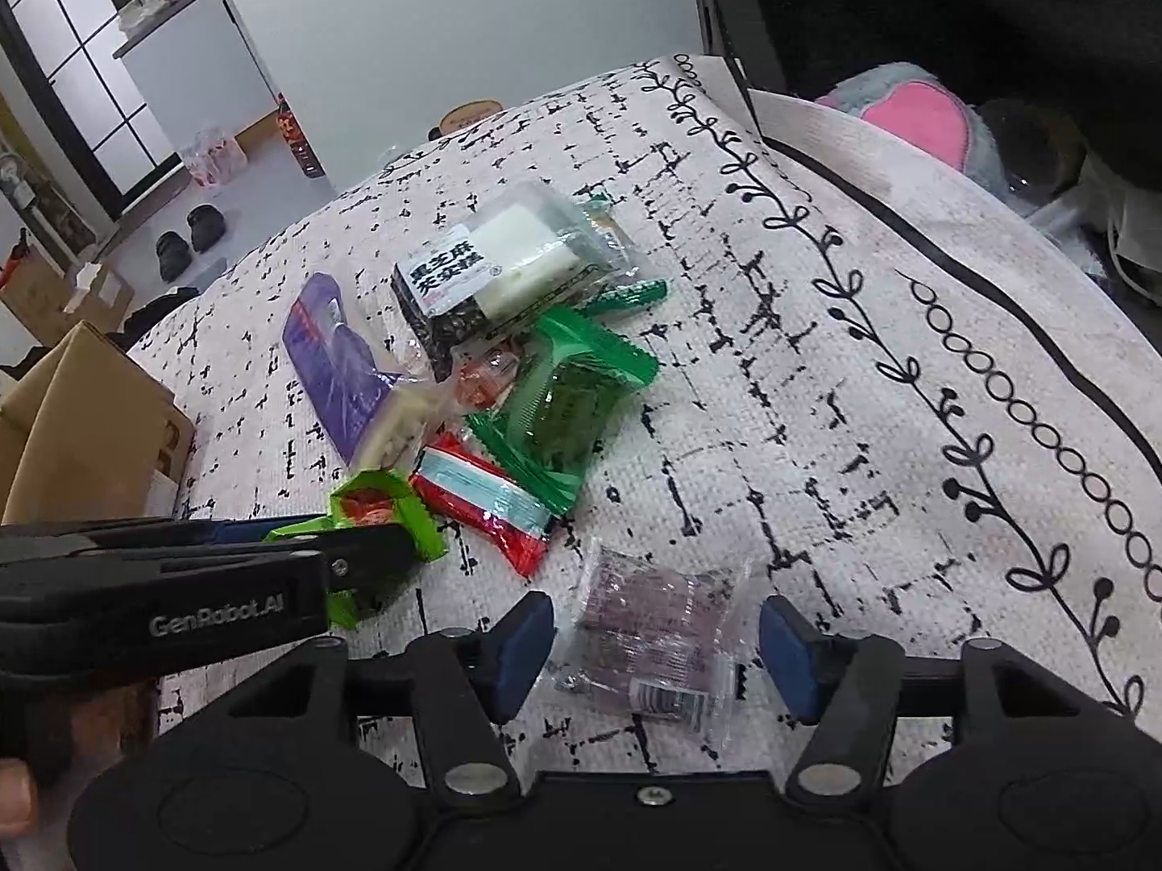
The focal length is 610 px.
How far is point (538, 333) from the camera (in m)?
0.197
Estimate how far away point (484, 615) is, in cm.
18.7
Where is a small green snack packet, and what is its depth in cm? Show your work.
Pixel: (581, 367)
Edges: (511, 475), (604, 329)
Size in the image = sqrt((604 - 511)**2 + (475 - 329)**2) = 173 px
Actual size ~ 5.5 cm
Distance from the camera = focal length * actual size / size in the image = 610 * 5.5 / 173 = 19.4 cm
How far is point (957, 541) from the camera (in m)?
0.154
